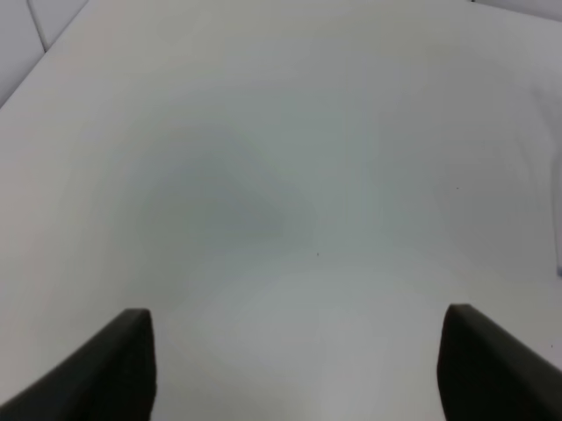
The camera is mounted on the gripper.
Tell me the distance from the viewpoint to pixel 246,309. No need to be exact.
37 cm

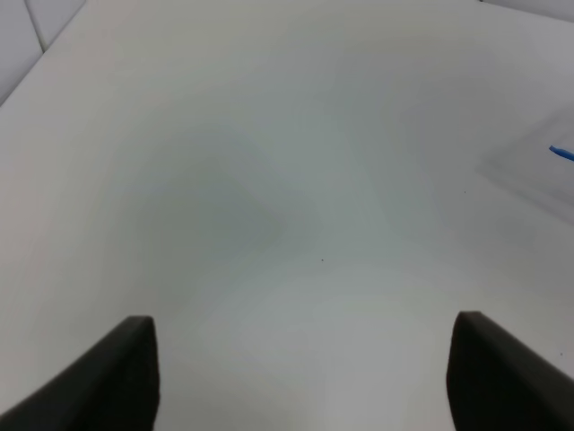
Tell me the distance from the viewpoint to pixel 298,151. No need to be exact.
47 cm

